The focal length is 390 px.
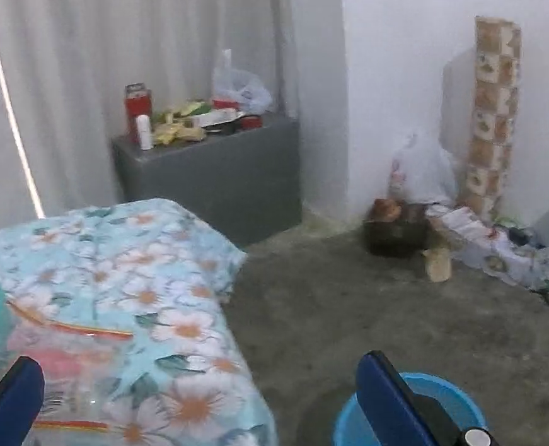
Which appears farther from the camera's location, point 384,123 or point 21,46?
point 384,123

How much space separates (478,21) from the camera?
1081mm

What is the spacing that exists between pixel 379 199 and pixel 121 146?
0.993m

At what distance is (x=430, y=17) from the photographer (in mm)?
1339

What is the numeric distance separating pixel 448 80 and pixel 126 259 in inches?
62.74

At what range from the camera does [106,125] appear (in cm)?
114.5

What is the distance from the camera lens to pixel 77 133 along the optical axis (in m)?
1.111

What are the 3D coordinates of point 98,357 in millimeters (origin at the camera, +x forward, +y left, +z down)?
(309, 157, 122)

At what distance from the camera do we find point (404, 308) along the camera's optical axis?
1.095 metres

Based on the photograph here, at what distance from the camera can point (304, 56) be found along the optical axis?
4.472 feet

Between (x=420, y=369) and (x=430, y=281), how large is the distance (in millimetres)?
380

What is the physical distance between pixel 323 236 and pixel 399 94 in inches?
24.73

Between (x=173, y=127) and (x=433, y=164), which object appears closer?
(x=173, y=127)

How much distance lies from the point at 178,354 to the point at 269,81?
4.648 feet

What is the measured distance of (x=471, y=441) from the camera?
6.7cm

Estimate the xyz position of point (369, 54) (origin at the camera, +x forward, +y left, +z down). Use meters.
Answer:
(1.236, -0.351, -0.581)

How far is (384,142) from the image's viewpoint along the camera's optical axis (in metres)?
1.434

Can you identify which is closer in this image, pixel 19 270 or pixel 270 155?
pixel 19 270

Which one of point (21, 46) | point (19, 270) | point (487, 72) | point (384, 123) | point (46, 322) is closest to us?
point (46, 322)

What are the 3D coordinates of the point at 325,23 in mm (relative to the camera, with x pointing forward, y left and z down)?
(1199, -201, -678)

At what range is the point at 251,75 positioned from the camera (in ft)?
4.671

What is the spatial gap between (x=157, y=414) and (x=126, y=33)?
4.191 ft

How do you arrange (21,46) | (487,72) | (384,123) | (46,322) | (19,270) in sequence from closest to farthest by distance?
(46,322), (19,270), (21,46), (487,72), (384,123)
